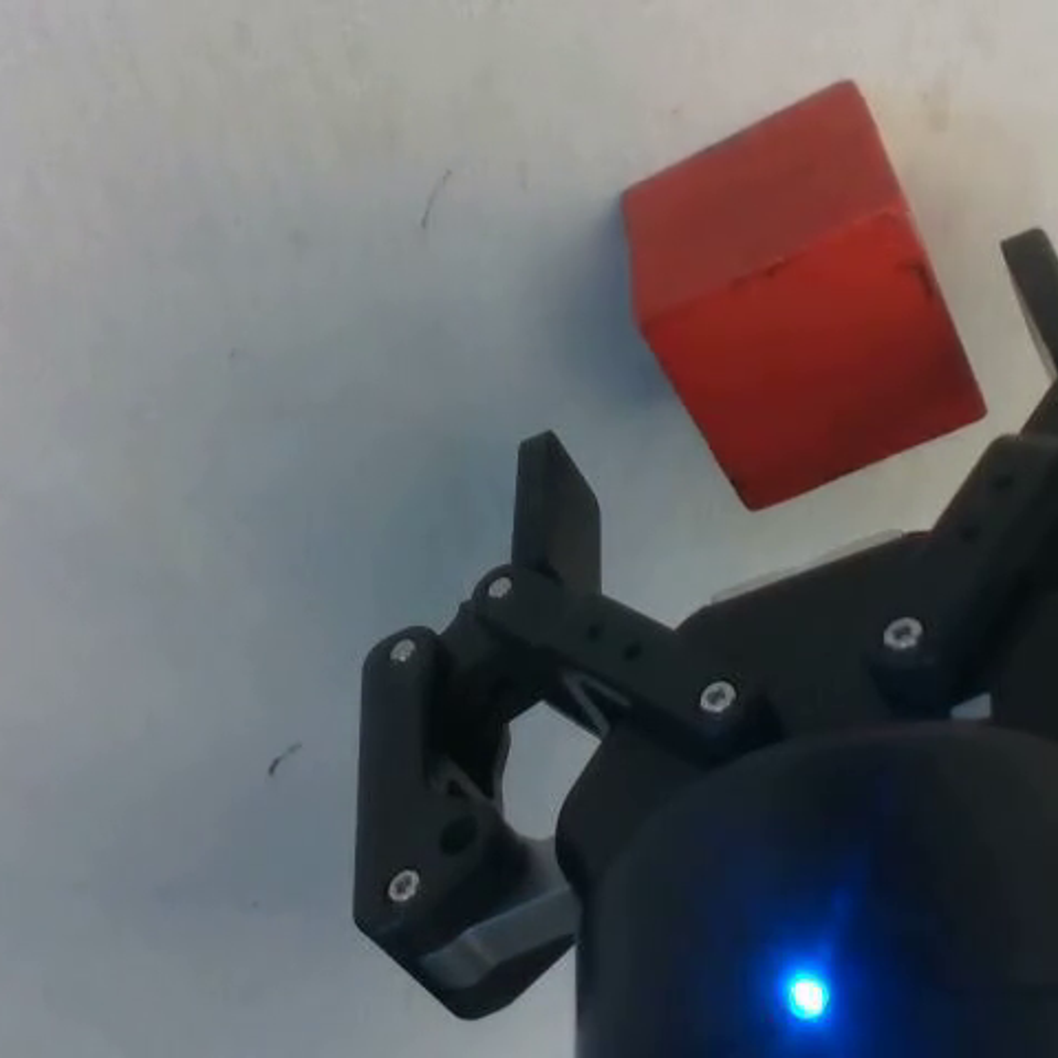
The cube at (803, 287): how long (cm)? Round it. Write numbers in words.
Seven centimetres.
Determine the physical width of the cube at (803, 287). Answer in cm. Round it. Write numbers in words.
Five centimetres.
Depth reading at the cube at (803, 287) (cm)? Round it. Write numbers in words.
Twenty-two centimetres.
